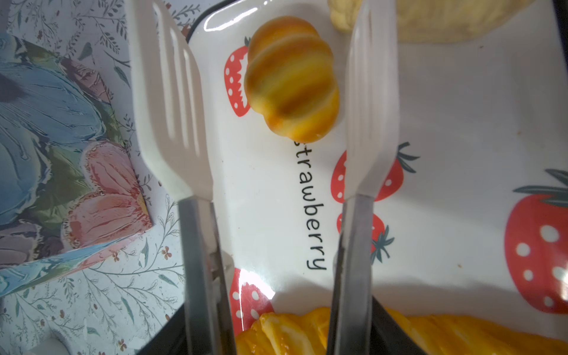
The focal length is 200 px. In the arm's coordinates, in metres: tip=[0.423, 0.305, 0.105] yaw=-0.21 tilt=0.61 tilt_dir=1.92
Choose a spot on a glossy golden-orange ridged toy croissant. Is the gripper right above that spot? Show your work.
Glossy golden-orange ridged toy croissant: pixel (290, 83)
Spot straight below the gripper: (312, 240)
Error right in the image ≈ -0.003 m
Error up in the image ≈ 0.106 m
Image right, in the arm's axes = (cos(yaw), sin(yaw)) = (cos(-0.21), sin(-0.21)) = (0.978, -0.208)
Image up, in the arm's axes = (-sin(yaw), cos(yaw)) = (0.208, 0.978)
Move = error right × image right + error up × image up = -0.003 × (0.978, -0.208) + 0.106 × (0.208, 0.978) = (0.019, 0.104) m
Goal = tip + move = (0.423, 0.305) + (0.019, 0.104) = (0.442, 0.409) m
Length of the move = √(0.019² + 0.104²) = 0.106 m
Lined up (within 0.02 m)? 0.106 ≥ 0.02, so no
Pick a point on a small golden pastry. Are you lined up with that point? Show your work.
Small golden pastry: pixel (432, 21)
Spot straight below the gripper: (312, 240)
Error right in the image ≈ 0.080 m
Error up in the image ≈ 0.135 m
Image right, in the arm's axes = (cos(yaw), sin(yaw)) = (cos(-0.21), sin(-0.21)) = (0.978, -0.208)
Image up, in the arm's axes = (-sin(yaw), cos(yaw)) = (0.208, 0.978)
Move = error right × image right + error up × image up = 0.080 × (0.978, -0.208) + 0.135 × (0.208, 0.978) = (0.106, 0.115) m
Goal = tip + move = (0.423, 0.305) + (0.106, 0.115) = (0.529, 0.420) m
Length of the move = √(0.106² + 0.115²) = 0.156 m
Lined up (within 0.02 m)? 0.156 ≥ 0.02, so no
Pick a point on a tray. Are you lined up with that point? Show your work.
Tray: pixel (468, 252)
Spot straight below the gripper: (312, 240)
Error right in the image ≈ 0.106 m
Error up in the image ≈ 0.001 m
Image right, in the arm's axes = (cos(yaw), sin(yaw)) = (cos(-0.21), sin(-0.21)) = (0.978, -0.208)
Image up, in the arm's axes = (-sin(yaw), cos(yaw)) = (0.208, 0.978)
Move = error right × image right + error up × image up = 0.106 × (0.978, -0.208) + 0.001 × (0.208, 0.978) = (0.104, -0.021) m
Goal = tip + move = (0.423, 0.305) + (0.104, -0.021) = (0.527, 0.284) m
Length of the move = √(0.104² + (-0.021)²) = 0.106 m
Lined up (within 0.02 m)? 0.106 ≥ 0.02, so no
